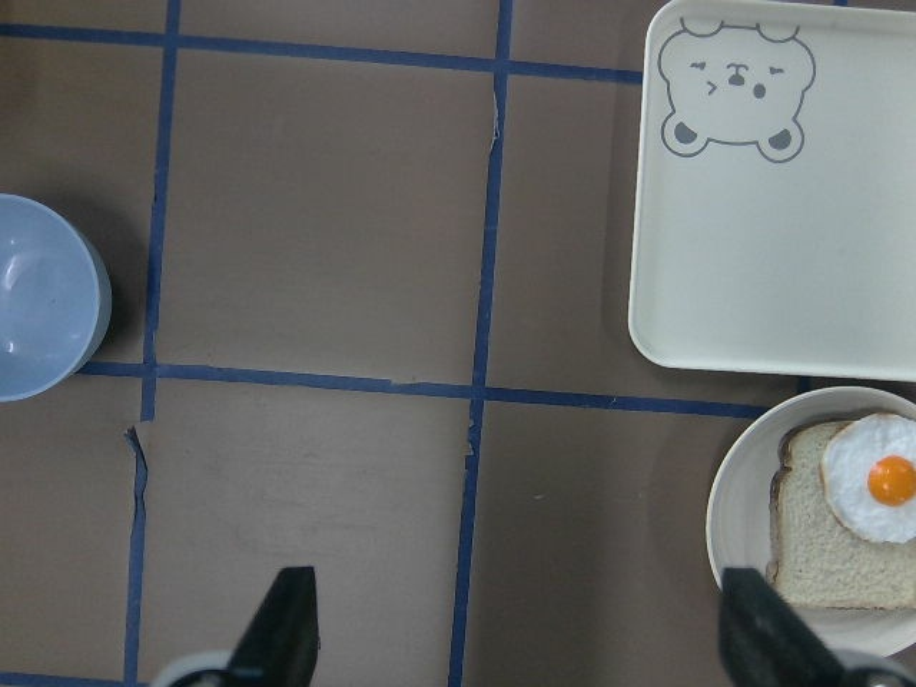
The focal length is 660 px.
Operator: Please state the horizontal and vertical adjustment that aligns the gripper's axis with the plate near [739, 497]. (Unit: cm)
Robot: 19.1 to the right, then 8.8 down
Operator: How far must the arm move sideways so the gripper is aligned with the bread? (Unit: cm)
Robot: 24.7 to the right
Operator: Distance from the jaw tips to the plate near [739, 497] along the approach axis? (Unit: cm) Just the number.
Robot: 31.9
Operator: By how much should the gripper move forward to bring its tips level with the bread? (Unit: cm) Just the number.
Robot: 30.3
